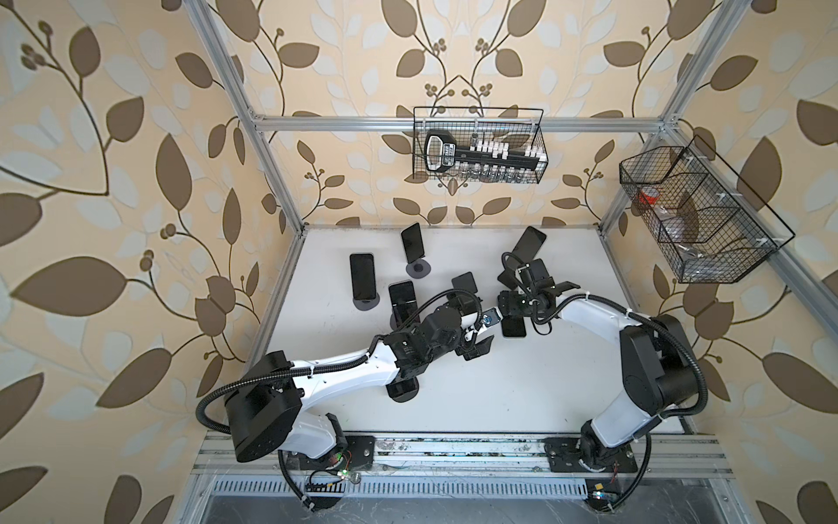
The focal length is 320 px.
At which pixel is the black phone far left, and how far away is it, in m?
(363, 271), 0.953 m
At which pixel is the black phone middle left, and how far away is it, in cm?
(403, 298), 88.9 cm
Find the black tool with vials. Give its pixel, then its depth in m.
(441, 151), 0.857 m
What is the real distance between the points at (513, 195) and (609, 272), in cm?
42.4
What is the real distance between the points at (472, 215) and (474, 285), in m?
0.370
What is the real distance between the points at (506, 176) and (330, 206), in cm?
66.7
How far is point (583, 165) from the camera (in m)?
1.064
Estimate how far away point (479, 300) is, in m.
0.954
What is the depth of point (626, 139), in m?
0.995
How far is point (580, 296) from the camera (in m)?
0.618
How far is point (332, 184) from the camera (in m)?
1.129
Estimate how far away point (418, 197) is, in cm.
116.3
